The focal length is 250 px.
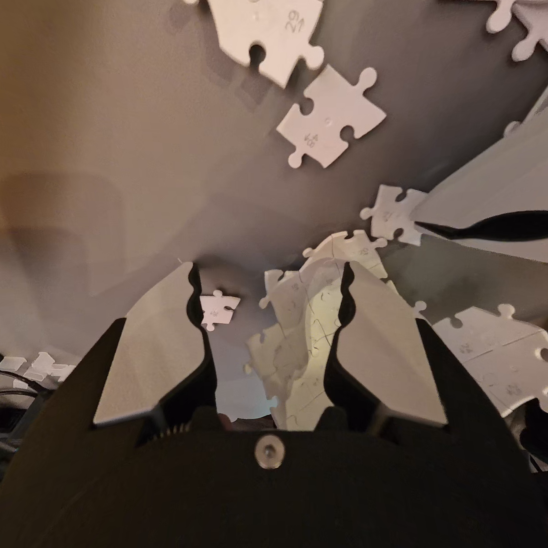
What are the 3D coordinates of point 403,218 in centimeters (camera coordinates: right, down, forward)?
(6.5, -2.7, 12.5)

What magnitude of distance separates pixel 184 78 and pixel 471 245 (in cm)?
12.1

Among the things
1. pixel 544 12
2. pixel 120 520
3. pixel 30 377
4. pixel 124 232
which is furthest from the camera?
pixel 30 377

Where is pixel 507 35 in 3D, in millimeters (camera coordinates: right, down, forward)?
(77, -78, 84)

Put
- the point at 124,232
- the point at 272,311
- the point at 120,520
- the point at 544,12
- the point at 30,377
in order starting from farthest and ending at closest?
the point at 30,377 > the point at 272,311 > the point at 124,232 > the point at 544,12 > the point at 120,520

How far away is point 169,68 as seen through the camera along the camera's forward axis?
88mm

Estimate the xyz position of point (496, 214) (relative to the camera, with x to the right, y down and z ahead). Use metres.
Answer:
(0.067, -0.018, 0.075)

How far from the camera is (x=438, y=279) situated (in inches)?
6.01

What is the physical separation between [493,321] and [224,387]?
0.703 ft

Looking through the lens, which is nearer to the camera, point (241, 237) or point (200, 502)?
point (200, 502)

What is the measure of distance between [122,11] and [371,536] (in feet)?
0.475

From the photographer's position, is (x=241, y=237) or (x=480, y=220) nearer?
(x=480, y=220)

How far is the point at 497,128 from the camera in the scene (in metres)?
0.101

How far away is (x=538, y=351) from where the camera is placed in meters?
0.103

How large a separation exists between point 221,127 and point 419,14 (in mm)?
74

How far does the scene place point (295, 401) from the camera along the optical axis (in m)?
0.129

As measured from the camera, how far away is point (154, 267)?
0.143 metres

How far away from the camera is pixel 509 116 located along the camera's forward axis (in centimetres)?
9.9

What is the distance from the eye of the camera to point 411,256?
0.142m

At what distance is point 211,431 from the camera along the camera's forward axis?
5.1 cm

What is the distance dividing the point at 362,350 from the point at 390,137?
86 millimetres

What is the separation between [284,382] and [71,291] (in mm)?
143

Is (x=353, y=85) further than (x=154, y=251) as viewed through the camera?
No
